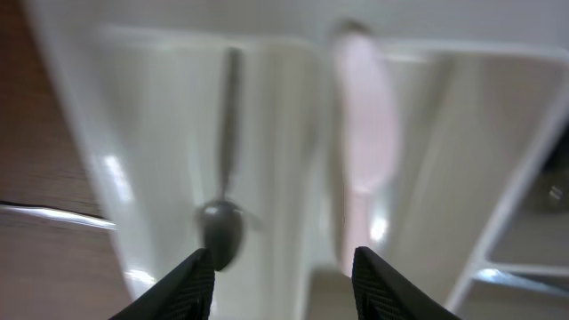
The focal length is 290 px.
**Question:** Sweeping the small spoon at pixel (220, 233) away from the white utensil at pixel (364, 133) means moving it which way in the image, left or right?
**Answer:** left

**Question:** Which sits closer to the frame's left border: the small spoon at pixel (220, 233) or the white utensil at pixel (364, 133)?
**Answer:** the small spoon

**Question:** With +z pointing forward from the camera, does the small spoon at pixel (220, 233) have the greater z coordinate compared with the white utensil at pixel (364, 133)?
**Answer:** yes

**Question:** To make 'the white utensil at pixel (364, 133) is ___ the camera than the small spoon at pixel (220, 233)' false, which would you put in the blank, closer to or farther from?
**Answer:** farther from

